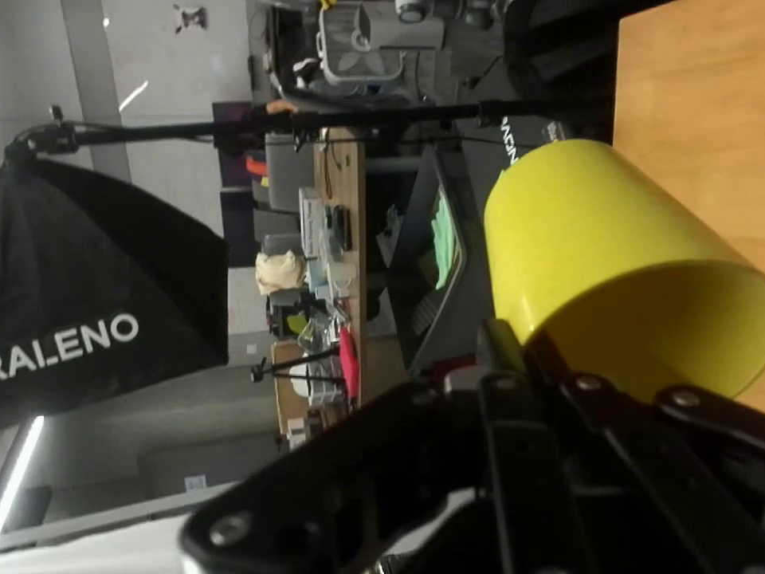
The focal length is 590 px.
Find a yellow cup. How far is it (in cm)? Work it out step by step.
Position in the image: (710, 309)
Edge pixels: (495, 186), (741, 390)
Size in the image = √((741 − 495)² + (390 − 186)²) = 320 px
Physical size ≈ 9.9 cm
Depth = focal length × physical size / size in the image = 590 × 9.9 / 320 = 18.3 cm
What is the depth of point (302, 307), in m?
3.294
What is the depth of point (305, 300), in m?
3.221
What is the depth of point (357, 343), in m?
2.513
